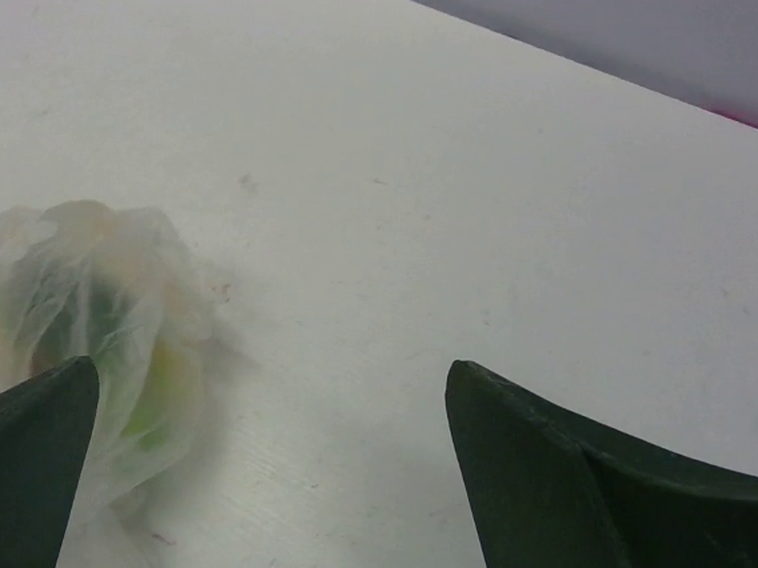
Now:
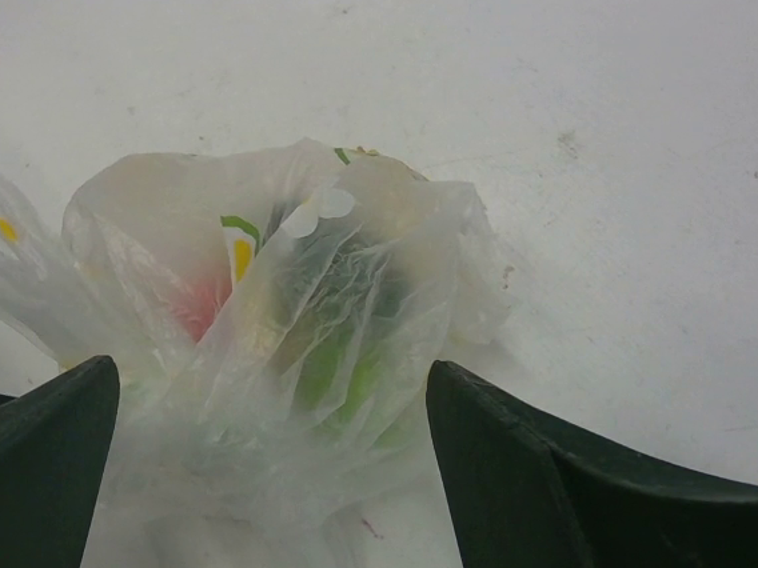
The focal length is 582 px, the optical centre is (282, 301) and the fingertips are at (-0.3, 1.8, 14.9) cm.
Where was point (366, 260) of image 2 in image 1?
[74, 270]
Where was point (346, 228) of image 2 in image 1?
[53, 248]
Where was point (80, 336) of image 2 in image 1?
out of view
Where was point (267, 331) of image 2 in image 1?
out of view
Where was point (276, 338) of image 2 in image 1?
[5, 339]
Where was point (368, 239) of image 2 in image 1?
[74, 254]
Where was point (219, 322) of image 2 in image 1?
out of view
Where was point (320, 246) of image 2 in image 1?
[32, 264]
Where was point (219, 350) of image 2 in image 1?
out of view
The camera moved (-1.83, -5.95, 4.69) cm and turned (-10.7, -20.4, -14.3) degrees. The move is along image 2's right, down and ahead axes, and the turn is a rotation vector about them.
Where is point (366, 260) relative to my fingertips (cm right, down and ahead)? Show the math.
Same point in image 1: (74, 270)
Lens distortion: small
With the camera's turn undone = (74, 270) rotated by (10.7, 20.4, 14.3) degrees = (312, 139)
Shift in y = 139 - 260 = -121 px
Pixels from centre = 139 - 301 = -162 px
Depth = (focal length · move down - pixels from centre · move ahead) / shift = (582 · (-5.95) - (-162) · 4.69) / (-121) = (-3462.9 - (-759.78)) / (-121) = -2703.12 / (-121) = 22.3 cm
Right of the camera = (x - centre x) · depth / focal length = (366 - 282) · 22.3 / 582 = 3.2 cm
Down from the camera = (y - centre y) · depth / focal length = (260 - 301) · 22.3 / 582 = -1.6 cm
Offset = (right, down, depth) - fingertips = (3.2, -1.6, 22.3) - (-0.3, 1.8, 14.9) = (3.5, -3.4, 7.4) cm
Between the fingers? no
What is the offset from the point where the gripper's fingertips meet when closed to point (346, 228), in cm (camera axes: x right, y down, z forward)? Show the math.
Same point in image 1: (53, 248)
Lens distortion: small
With the camera's turn undone = (53, 248) rotated by (10.7, 20.4, 14.3) degrees = (298, 114)
Shift in y = 114 - 228 = -114 px
Pixels from centre = 114 - 301 = -187 px
Depth = (focal length · move down - pixels from centre · move ahead) / shift = (582 · (-5.95) - (-187) · 4.69) / (-114) = (-3462.9 - (-877.03)) / (-114) = -2585.87 / (-114) = 22.7 cm
Right of the camera = (x - centre x) · depth / focal length = (346 - 282) · 22.7 / 582 = 2.5 cm
Down from the camera = (y - centre y) · depth / focal length = (228 - 301) · 22.7 / 582 = -2.8 cm
Offset = (right, down, depth) - fingertips = (2.5, -2.8, 22.7) - (-0.3, 1.8, 14.9) = (2.8, -4.6, 7.8) cm
Between the fingers? no
